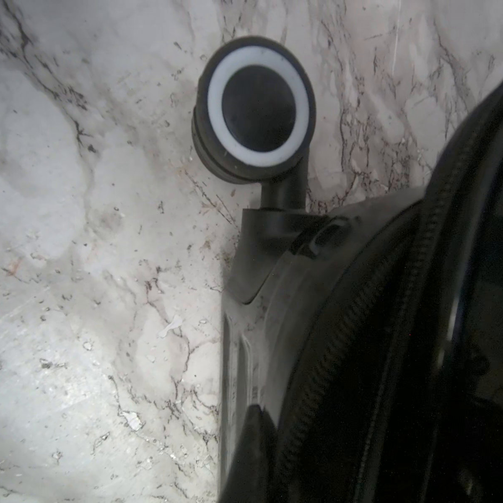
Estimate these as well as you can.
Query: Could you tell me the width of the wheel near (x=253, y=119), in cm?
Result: Around 5.3 cm.
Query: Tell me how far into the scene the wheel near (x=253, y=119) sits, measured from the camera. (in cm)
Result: Around 12.2 cm.
